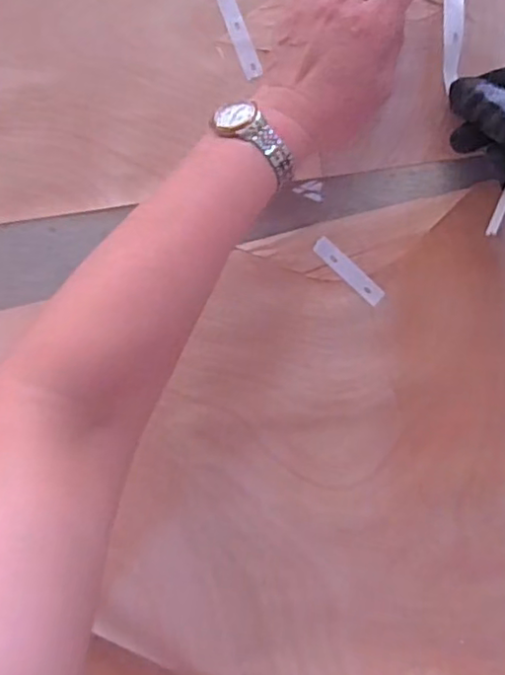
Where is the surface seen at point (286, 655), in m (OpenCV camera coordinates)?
(0.024, 0.228, 0.470)

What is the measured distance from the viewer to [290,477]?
0.463 m

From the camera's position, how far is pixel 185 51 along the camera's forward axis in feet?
1.430

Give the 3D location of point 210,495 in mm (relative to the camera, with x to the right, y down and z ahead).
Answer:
(-31, 115, 465)

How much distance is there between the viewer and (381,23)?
0.355m

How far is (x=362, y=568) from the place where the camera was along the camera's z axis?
46.3 cm

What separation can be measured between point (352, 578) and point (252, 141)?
12.48 inches

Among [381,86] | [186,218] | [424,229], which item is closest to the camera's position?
[186,218]

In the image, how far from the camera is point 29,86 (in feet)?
1.487

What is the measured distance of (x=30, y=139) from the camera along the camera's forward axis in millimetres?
459

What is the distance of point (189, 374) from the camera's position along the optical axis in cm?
46.0

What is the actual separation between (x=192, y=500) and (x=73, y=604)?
220 mm

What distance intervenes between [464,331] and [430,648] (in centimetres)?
22.4

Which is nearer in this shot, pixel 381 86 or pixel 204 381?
pixel 381 86

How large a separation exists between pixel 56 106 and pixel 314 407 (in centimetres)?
29.8

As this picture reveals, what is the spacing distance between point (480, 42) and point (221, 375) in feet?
0.978

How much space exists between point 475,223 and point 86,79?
11.95 inches

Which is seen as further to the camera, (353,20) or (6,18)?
(6,18)

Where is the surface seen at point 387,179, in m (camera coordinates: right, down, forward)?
(0.097, -0.114, 0.436)

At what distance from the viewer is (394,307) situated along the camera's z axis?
17.34 inches

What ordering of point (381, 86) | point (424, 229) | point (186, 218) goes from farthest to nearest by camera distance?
point (424, 229) > point (381, 86) > point (186, 218)

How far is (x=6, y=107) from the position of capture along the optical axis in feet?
1.507
